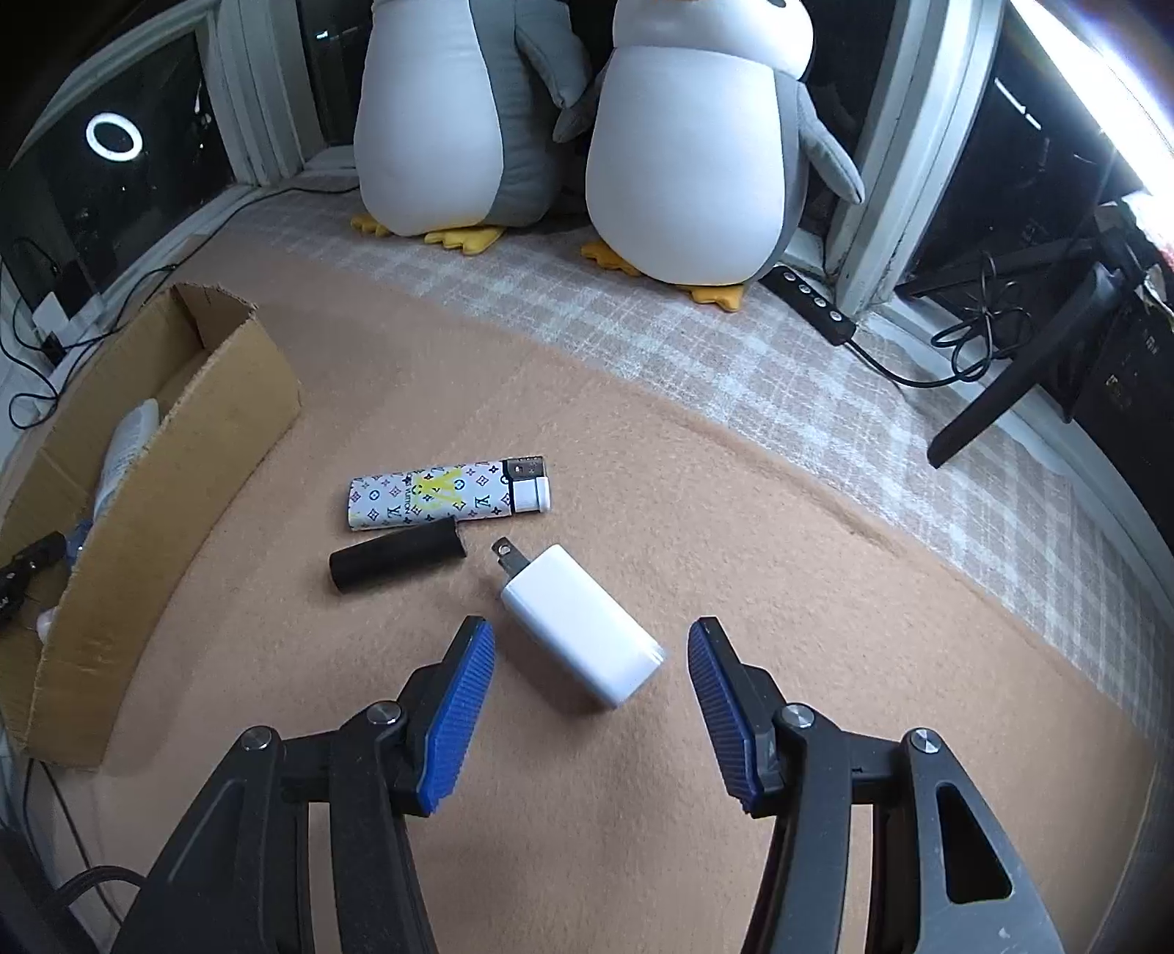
Question: The power strip is not as close as the patterned lighter to which side edge of the photo, left or right?
Answer: left

Question: If a photographer sorted just the white charger and the power strip into near and far layers, would the white charger go in the background or the foreground?
Answer: the foreground

Question: From the camera's viewpoint, on which side of the black cylinder seen at (397, 561) is the power strip not located: right or left?
Answer: left

Question: Facing the camera, which way do I nudge the black cylinder seen at (397, 561) so it gets nearer the white charger, my left or right?
Answer: left

